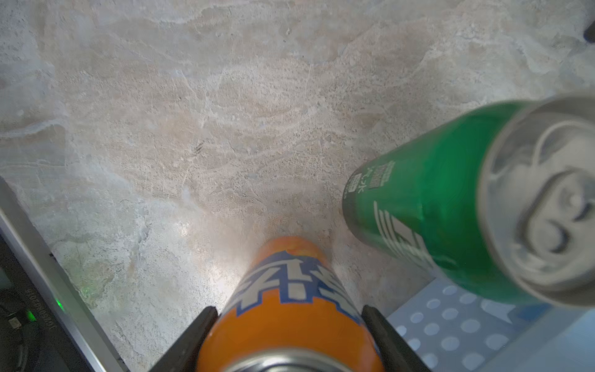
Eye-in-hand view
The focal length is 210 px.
the bright green can at (432, 218) observed depth: 3 inches
the surface at (271, 56) observed depth: 7 inches
estimated 3D distance, the surface at (117, 295) to the bright green can at (432, 218): 9 inches
the surface at (169, 37) depth value: 7 inches
point-to-point distance the surface at (191, 305)–the surface at (169, 37): 8 inches
measured depth of the surface at (191, 305): 7 inches
the surface at (61, 20) distance to camera: 7 inches
the surface at (117, 295) distance from viewpoint: 6 inches
